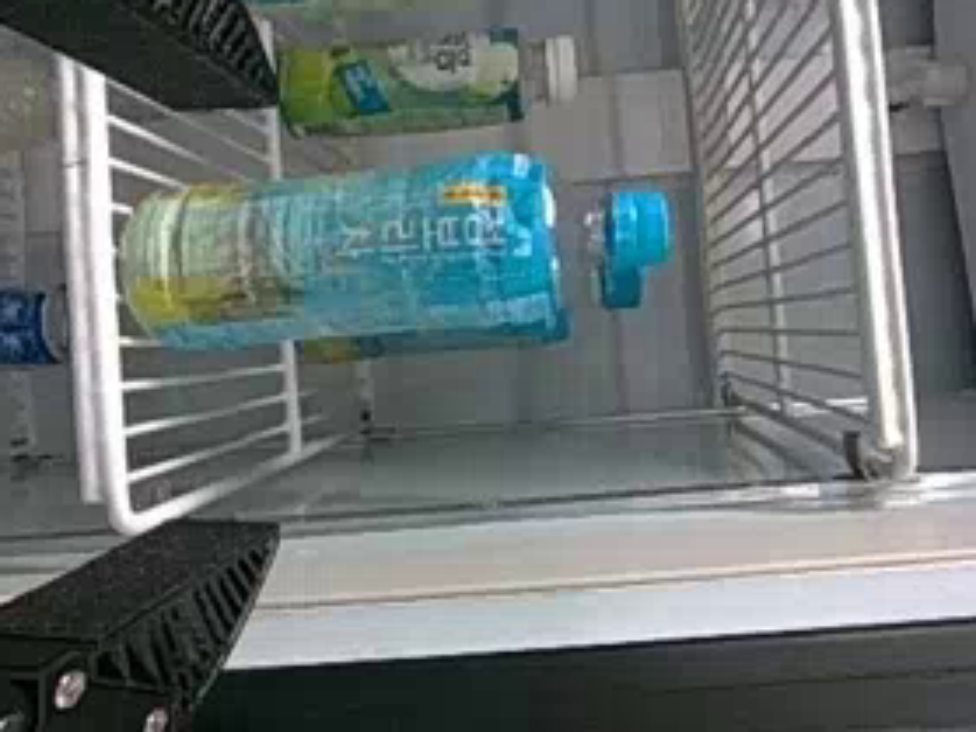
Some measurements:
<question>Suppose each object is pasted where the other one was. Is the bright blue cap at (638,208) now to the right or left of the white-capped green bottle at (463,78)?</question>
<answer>left</answer>
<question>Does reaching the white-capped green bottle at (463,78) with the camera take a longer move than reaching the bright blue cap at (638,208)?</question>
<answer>yes</answer>
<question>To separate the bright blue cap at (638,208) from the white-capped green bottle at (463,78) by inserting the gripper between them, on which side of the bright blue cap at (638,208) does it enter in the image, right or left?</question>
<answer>left</answer>
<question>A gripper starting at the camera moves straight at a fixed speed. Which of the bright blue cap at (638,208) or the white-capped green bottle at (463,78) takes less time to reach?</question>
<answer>the bright blue cap</answer>
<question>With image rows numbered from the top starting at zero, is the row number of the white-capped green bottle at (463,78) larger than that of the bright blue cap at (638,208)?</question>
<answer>no</answer>
